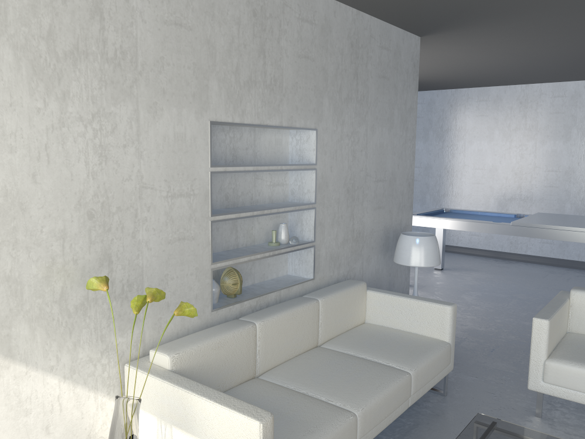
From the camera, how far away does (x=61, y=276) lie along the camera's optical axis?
205 centimetres

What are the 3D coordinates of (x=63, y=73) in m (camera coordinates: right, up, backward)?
(-0.87, 0.56, -1.98)

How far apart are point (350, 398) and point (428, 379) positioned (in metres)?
0.71

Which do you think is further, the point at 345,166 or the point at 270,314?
the point at 345,166

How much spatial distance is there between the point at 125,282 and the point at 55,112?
2.54 feet

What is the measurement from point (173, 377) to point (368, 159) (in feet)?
7.59

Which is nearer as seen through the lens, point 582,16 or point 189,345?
point 189,345

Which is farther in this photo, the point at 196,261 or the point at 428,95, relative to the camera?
the point at 428,95

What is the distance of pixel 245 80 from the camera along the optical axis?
109 inches

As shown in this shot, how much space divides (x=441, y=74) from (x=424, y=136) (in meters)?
1.89

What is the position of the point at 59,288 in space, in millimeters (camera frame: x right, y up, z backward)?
(-919, -273, -2044)

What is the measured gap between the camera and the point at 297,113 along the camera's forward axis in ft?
10.3

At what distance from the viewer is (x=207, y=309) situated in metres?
2.70

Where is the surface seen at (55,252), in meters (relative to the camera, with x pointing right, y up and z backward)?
(-0.92, -0.13, -2.02)

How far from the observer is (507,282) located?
6255 millimetres

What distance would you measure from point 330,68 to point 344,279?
1.47m

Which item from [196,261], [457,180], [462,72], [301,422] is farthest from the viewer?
[457,180]

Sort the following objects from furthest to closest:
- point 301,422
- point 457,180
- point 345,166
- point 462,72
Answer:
1. point 457,180
2. point 462,72
3. point 345,166
4. point 301,422

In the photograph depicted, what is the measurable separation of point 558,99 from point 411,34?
3.78m

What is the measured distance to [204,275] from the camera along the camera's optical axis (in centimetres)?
266

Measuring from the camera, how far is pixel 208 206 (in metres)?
2.64

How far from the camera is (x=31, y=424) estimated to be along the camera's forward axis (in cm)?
200

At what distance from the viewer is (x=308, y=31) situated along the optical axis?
10.4 feet
